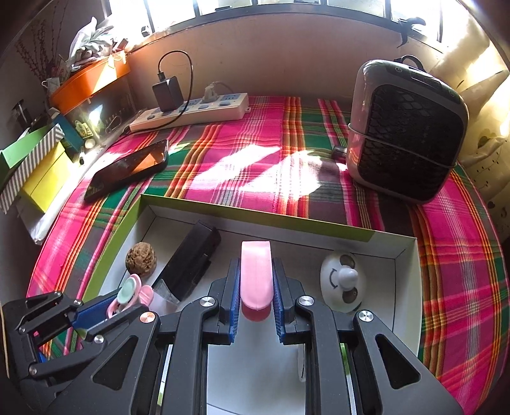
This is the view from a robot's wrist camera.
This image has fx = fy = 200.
the black case width estimate ... 26 millimetres
the black case depth (from camera) ... 129 millimetres
